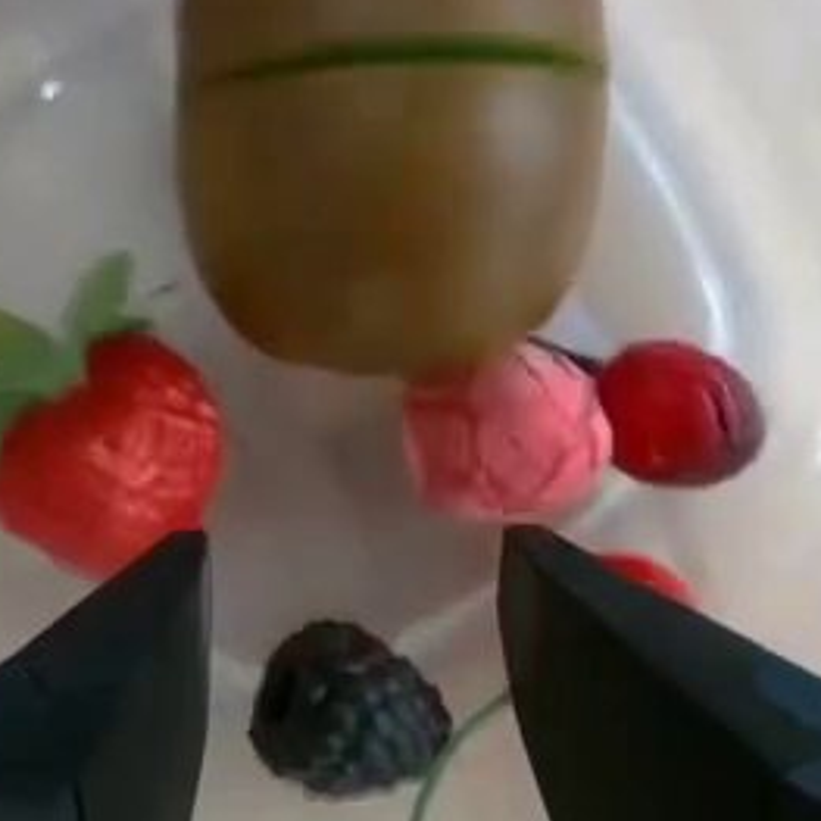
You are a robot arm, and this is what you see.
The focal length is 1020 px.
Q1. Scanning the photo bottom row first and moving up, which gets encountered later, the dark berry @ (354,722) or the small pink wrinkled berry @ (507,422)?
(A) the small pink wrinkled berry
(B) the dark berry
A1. (A) the small pink wrinkled berry

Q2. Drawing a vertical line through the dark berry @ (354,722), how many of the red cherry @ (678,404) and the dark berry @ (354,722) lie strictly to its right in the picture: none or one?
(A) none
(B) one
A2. (B) one

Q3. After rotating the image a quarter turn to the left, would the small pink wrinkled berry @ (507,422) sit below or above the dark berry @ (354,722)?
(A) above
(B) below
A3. (A) above

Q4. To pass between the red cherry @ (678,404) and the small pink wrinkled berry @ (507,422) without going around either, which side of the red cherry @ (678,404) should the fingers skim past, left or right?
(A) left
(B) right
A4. (A) left

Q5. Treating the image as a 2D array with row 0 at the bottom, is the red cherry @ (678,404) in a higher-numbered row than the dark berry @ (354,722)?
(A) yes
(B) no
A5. (A) yes

